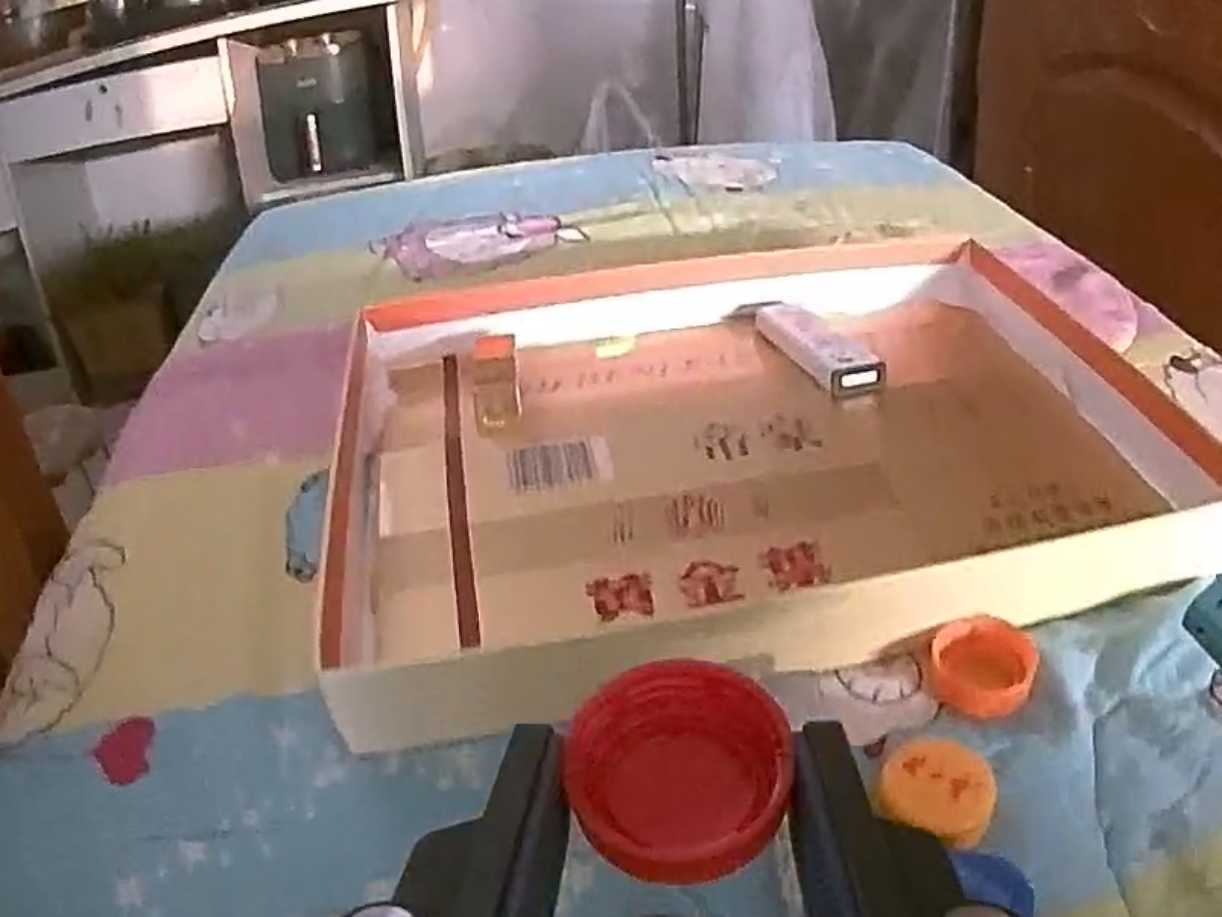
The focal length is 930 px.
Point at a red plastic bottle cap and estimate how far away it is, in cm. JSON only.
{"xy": [680, 753], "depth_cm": 11.7}
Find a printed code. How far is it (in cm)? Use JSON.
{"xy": [554, 466], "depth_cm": 33.3}
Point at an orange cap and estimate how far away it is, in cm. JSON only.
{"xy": [984, 665], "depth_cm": 25.2}
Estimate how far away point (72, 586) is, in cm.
28.6
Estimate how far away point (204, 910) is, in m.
0.193
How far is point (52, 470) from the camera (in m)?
1.070
